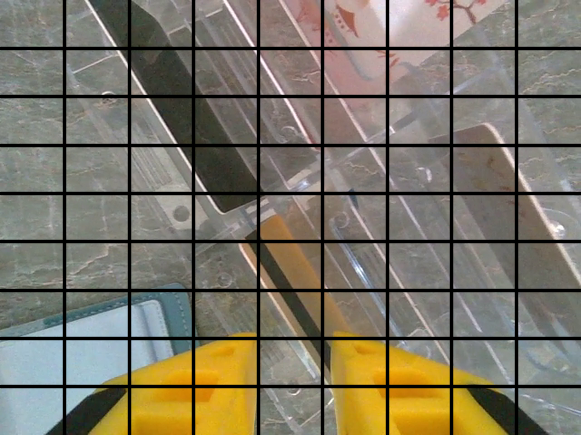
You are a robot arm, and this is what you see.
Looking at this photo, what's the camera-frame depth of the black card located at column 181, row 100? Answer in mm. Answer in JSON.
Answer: {"value_mm": 169}
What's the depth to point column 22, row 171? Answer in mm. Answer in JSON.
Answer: {"value_mm": 153}
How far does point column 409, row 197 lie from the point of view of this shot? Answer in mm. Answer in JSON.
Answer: {"value_mm": 190}
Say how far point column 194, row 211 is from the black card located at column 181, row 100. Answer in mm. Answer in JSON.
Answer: {"value_mm": 54}
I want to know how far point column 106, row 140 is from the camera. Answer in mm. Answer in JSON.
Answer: {"value_mm": 161}
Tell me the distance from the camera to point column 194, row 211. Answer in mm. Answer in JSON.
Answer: {"value_mm": 166}
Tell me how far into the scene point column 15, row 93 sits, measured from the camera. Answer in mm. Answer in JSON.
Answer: {"value_mm": 154}
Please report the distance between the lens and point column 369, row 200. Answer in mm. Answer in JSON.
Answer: {"value_mm": 185}
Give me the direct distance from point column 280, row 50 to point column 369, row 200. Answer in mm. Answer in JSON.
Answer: {"value_mm": 89}
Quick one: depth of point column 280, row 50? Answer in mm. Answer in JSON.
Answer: {"value_mm": 181}
